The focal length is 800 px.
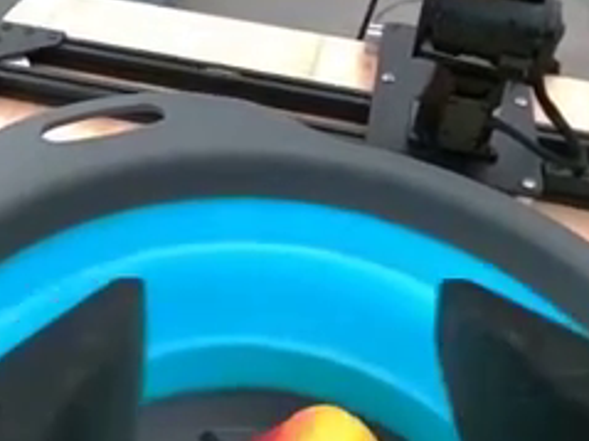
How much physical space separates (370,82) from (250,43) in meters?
0.114

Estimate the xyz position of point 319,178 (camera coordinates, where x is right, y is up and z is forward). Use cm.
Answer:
(0.6, 1.1, 21.4)

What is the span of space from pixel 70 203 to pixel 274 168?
0.054m

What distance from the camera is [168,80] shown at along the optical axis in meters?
0.643

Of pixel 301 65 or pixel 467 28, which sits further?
pixel 301 65

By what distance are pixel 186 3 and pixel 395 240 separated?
94.67 inches

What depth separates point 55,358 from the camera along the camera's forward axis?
79 millimetres

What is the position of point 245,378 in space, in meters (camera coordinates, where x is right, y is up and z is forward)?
(-0.015, -0.045, 0.232)

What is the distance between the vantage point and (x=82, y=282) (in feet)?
0.660

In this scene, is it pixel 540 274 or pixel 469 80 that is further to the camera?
pixel 469 80

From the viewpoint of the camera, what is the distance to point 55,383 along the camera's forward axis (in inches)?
2.87

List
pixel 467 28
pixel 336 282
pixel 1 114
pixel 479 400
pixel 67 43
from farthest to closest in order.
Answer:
1. pixel 67 43
2. pixel 1 114
3. pixel 467 28
4. pixel 336 282
5. pixel 479 400

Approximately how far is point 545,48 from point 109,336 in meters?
0.480

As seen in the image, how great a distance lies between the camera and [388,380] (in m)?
0.224

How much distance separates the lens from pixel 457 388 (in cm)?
10.3

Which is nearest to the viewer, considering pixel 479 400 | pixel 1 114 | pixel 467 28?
pixel 479 400

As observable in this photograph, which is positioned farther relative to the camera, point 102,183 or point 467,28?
point 467,28

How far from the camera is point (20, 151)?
19.5cm

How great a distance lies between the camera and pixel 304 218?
8.53 inches

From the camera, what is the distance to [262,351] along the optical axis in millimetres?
227

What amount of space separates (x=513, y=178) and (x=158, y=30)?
0.330 m

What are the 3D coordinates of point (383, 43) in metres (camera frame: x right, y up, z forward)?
(0.075, 0.154, 0.695)

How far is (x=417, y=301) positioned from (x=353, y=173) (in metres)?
0.038
